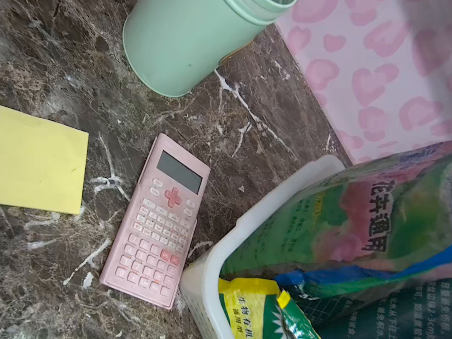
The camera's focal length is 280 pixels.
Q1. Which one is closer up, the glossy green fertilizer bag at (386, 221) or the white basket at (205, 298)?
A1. glossy green fertilizer bag

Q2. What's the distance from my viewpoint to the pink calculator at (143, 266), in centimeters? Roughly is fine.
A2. 28

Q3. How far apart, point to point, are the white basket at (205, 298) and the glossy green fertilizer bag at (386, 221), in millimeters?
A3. 130

